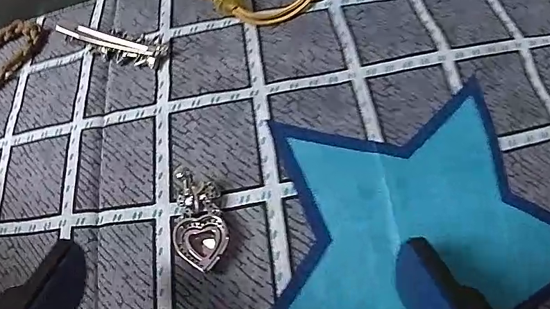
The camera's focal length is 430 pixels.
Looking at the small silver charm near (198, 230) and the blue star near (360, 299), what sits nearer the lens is the blue star.
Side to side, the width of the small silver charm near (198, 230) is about 0.016 m.
